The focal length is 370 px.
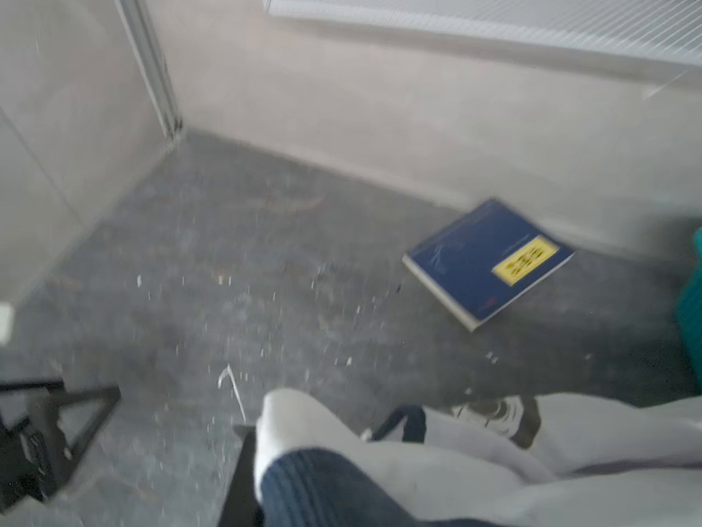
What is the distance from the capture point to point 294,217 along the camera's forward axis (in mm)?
604

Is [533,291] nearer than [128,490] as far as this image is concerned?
No

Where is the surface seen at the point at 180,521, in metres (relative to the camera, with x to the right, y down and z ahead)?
(-0.179, 0.251, 0.375)

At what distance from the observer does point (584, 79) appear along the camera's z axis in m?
0.474

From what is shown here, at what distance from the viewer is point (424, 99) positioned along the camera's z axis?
1.803 feet

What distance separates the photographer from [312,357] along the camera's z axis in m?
0.481

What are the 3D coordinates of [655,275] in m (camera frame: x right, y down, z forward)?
(0.388, 0.011, 0.581)

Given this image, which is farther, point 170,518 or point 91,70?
point 91,70

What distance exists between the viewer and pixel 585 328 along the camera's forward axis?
53.1 centimetres

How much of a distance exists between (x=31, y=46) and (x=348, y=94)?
0.486 m

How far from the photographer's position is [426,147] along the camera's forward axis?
0.607m

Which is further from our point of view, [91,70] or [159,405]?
[91,70]

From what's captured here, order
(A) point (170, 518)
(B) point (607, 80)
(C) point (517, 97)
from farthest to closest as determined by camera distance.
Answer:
(C) point (517, 97)
(B) point (607, 80)
(A) point (170, 518)

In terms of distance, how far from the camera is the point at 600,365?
507mm

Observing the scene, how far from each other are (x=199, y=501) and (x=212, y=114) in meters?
0.635

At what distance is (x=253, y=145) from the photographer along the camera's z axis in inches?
28.48

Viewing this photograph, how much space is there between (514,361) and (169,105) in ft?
2.452

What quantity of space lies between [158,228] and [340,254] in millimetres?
309

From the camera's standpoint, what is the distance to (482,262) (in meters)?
0.558

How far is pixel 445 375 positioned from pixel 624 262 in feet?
0.998

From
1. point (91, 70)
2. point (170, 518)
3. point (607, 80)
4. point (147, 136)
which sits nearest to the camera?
point (170, 518)

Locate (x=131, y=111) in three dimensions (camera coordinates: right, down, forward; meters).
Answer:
(-0.436, -0.283, 0.653)

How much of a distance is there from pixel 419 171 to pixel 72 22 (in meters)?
0.607
